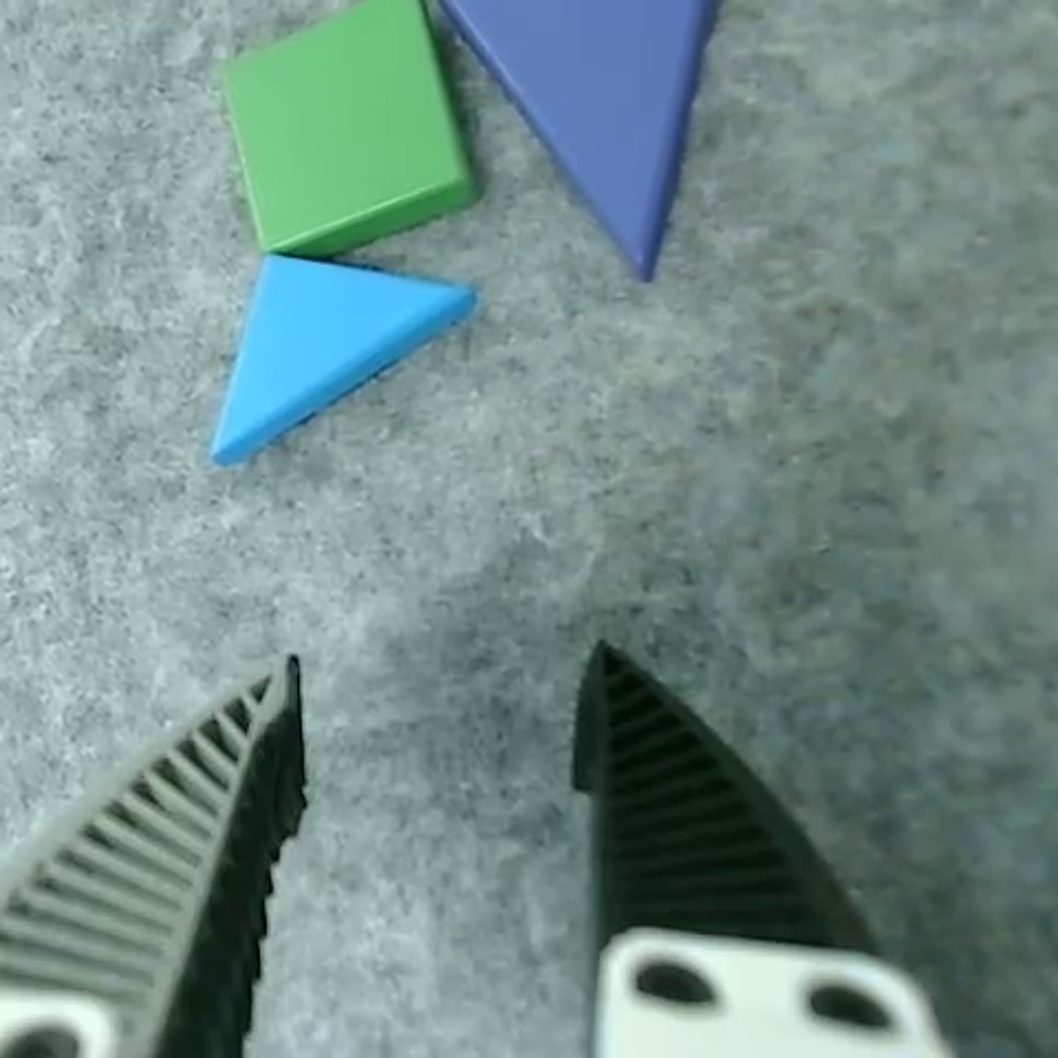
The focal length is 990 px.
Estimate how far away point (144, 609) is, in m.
0.157
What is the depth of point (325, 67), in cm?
15.3
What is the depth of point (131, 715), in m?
0.154
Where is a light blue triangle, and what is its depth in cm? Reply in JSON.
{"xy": [320, 344], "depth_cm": 14.9}
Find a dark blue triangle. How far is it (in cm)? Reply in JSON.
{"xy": [598, 76], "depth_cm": 14.4}
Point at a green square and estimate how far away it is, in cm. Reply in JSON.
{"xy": [344, 122], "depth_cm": 15.1}
